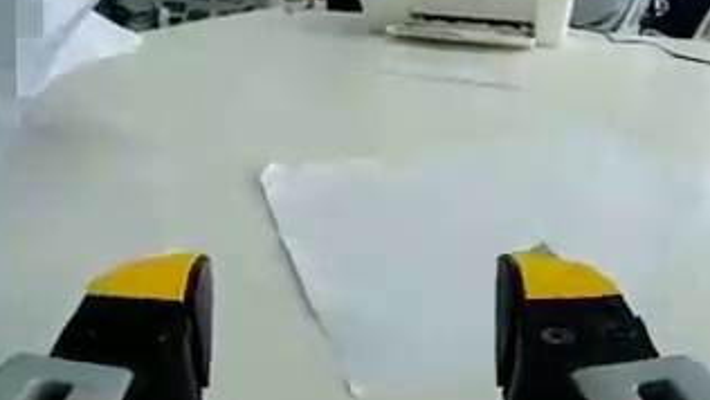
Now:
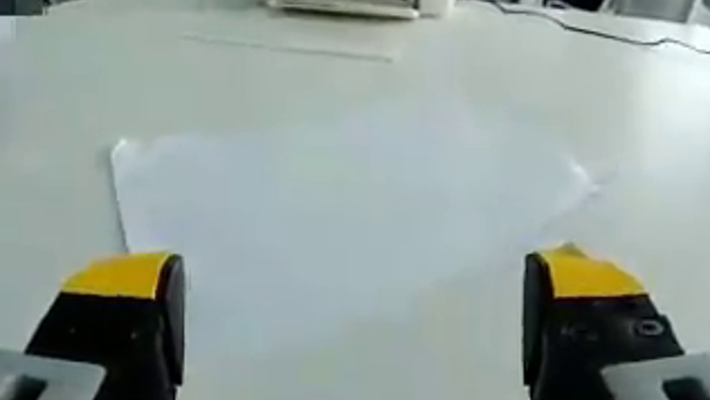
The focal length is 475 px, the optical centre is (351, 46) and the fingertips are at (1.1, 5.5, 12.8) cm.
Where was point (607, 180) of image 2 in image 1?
out of view
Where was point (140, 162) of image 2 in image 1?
[291, 185]
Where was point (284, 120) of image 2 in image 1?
[429, 145]
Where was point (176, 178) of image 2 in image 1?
[327, 201]
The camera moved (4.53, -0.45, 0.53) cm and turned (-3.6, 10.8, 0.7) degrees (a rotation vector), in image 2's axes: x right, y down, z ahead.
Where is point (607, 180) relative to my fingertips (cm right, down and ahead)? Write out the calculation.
Match in image 1: out of view, so can't triangulate
Estimated depth: about 28.9 cm
Right of the camera: about 18.0 cm
Down from the camera: about 9.4 cm
From the fingertips = (right, down, depth) - fingertips = (18.0, 9.4, 28.9) - (1.1, 5.5, 12.8) = (16.9, 3.9, 16.1) cm
Is that point where the fingertips would close? no
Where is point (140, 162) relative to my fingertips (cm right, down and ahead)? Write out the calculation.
Match in image 1: (291, 185)
Lens distortion: too large to triangulate
Estimated depth: about 29.4 cm
Right of the camera: about -14.4 cm
Down from the camera: about 7.9 cm
From the fingertips = (right, down, depth) - fingertips = (-14.4, 7.9, 29.4) - (1.1, 5.5, 12.8) = (-15.5, 2.4, 16.6) cm
Is that point where the fingertips would close? no
